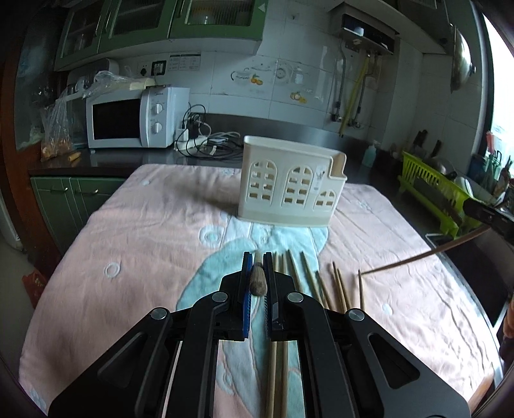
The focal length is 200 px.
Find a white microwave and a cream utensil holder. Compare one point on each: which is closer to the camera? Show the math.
White microwave: at (128, 117), depth ≈ 60.0 cm
Cream utensil holder: at (291, 186), depth ≈ 33.2 cm
Comparison: 33.2 < 60.0
Answer: cream utensil holder
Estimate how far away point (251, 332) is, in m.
0.190
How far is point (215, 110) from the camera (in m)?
0.957
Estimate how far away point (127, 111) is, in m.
0.585
